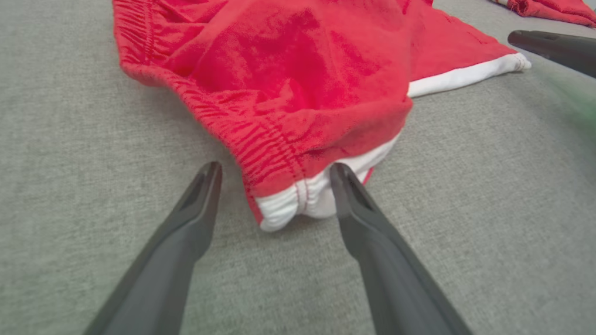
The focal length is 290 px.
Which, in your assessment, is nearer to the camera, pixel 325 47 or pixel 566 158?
pixel 325 47

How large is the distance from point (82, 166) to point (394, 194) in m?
0.141

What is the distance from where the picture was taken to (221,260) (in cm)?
11.0

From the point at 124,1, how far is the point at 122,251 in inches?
4.85

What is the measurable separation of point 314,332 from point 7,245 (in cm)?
11.4

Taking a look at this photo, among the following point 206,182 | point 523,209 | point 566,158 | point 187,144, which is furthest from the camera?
point 566,158

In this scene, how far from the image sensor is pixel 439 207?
0.472 feet

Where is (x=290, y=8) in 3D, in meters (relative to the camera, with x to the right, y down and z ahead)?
(-0.003, -0.075, 0.132)

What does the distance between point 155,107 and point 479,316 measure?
0.563ft

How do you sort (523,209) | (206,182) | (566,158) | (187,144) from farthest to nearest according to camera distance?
(566,158) > (523,209) > (187,144) > (206,182)

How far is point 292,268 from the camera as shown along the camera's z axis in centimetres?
11.4

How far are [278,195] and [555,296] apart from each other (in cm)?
13.4

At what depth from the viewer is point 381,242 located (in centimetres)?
7.3

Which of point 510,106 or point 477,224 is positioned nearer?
point 477,224

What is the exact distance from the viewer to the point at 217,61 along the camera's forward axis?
123mm

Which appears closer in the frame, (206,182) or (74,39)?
(206,182)

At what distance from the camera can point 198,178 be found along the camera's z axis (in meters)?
0.090

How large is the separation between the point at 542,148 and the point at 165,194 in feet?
0.730

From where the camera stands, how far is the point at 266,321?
10.3cm

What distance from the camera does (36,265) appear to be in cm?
9.5

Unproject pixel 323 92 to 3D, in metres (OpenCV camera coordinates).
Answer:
(0.012, -0.035, 0.134)

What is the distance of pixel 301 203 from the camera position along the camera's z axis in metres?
0.106

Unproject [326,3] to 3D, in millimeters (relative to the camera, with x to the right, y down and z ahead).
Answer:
(15, -89, 152)
